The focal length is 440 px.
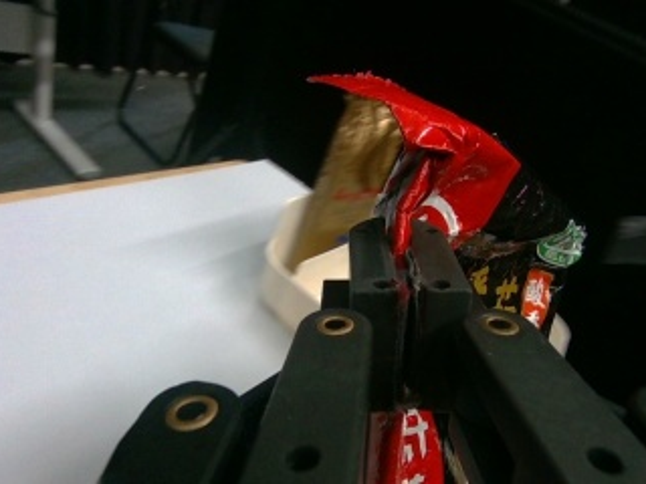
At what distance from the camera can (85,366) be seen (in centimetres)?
28.2

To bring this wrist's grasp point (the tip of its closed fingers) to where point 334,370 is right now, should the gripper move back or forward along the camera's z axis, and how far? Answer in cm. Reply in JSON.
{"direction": "back", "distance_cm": 5.1}

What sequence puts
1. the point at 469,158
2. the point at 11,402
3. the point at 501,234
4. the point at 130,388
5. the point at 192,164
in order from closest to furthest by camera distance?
the point at 469,158 < the point at 501,234 < the point at 11,402 < the point at 130,388 < the point at 192,164

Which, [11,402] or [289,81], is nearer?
[11,402]

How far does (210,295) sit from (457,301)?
1.046ft

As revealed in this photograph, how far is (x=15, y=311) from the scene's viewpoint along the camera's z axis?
0.972 feet

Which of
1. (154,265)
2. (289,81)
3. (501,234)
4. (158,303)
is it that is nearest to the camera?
(501,234)

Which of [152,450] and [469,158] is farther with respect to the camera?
[469,158]

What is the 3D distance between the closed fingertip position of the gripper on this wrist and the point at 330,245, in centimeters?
28.5

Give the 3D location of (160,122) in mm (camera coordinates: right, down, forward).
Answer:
(-706, -526, 1962)

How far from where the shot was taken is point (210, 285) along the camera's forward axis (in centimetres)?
38.1

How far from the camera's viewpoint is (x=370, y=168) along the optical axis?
380 millimetres

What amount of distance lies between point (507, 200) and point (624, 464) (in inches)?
3.70

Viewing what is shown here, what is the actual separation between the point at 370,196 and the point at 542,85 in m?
0.80

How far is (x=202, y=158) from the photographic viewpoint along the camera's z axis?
154.4 cm

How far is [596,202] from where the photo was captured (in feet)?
3.17

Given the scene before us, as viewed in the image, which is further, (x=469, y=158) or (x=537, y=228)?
(x=537, y=228)

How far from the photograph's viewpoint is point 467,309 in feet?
0.25

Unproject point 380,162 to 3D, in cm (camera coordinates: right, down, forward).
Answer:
(5.1, -7.0, 38.5)

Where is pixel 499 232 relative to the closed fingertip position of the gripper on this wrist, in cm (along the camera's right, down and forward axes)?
(3.8, -1.0, 2.0)

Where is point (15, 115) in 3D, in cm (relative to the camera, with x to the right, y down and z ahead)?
(-110.6, -45.6, 164.5)

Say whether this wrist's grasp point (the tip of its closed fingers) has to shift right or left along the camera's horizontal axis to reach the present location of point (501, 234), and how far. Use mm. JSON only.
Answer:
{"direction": "right", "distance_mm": 39}

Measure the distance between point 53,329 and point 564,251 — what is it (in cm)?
30.3

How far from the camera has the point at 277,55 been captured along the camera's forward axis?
4.363ft

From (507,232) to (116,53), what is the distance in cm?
243.1

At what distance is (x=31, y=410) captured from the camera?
0.25 meters

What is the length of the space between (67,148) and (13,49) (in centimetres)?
33.9
